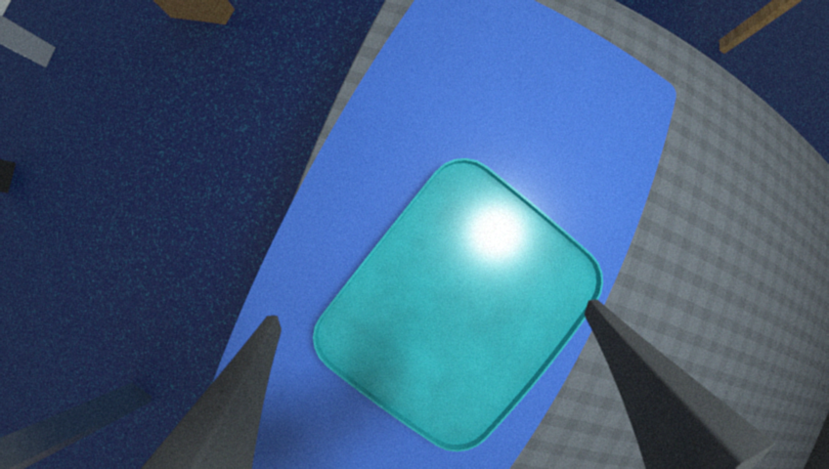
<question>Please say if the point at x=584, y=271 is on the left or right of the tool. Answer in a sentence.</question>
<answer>Measured against the claw, the point at x=584, y=271 lies right.</answer>
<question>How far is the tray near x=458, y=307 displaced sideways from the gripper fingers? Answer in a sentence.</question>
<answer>To be in line with the tray near x=458, y=307, the fingertips should slide 1.8 inches to the right.</answer>
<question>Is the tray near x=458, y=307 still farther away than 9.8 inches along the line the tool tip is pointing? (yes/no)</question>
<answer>No.</answer>
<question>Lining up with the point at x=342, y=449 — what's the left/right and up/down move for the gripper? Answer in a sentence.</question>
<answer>Depth aside, aligning with the point at x=342, y=449 needs a move of 3.2 inches to the left and 11.6 inches down.</answer>
